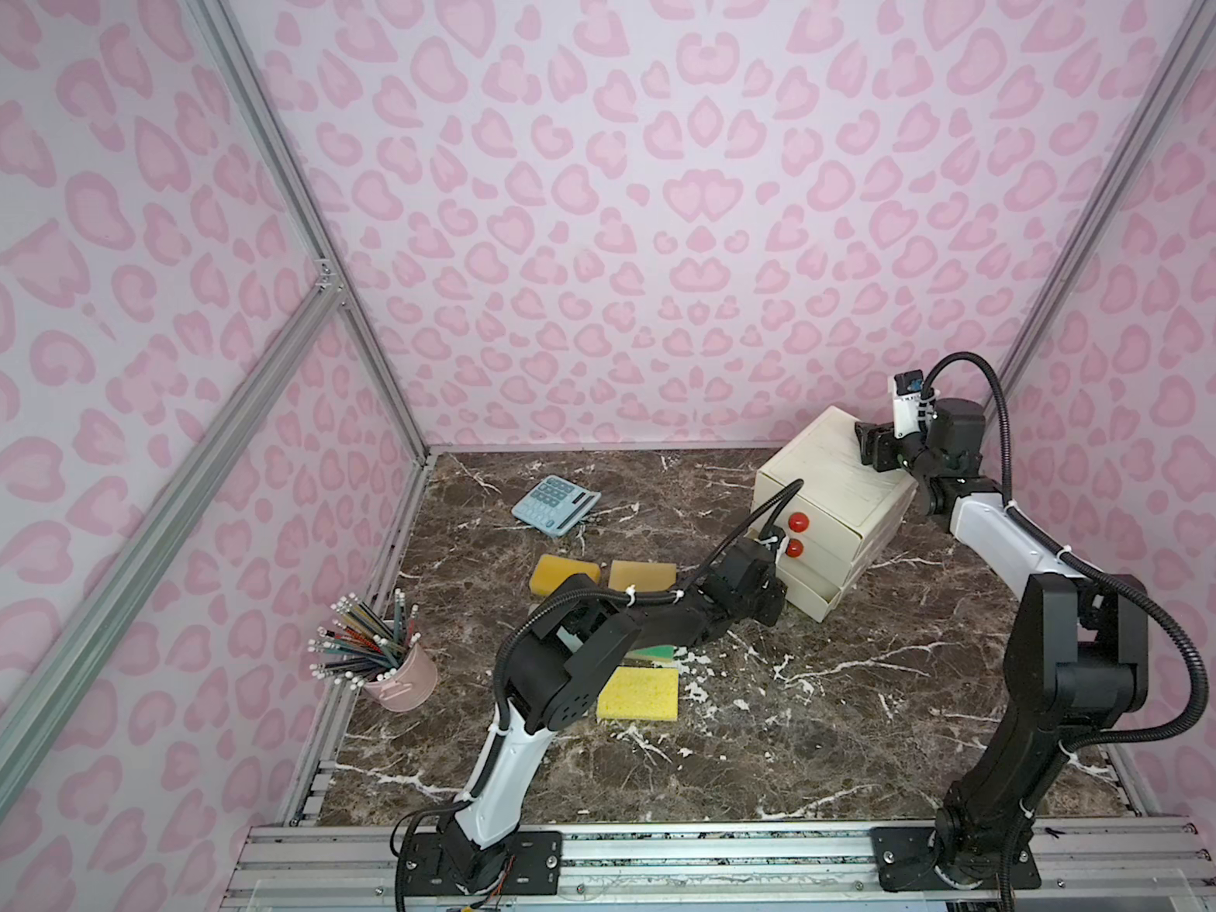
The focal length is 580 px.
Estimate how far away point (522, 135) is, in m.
0.832
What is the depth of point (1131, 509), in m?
0.871
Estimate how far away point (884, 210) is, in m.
0.909
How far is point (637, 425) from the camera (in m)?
1.238
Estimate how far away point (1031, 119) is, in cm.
80.6
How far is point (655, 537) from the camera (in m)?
1.085
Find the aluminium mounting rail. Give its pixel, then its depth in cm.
(1161, 865), 74.7 cm
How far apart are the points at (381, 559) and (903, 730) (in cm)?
96.4
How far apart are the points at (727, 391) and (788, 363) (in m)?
0.131
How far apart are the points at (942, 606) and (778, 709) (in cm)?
34.7
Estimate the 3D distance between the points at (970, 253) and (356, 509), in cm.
115.1
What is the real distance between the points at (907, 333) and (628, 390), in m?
0.538
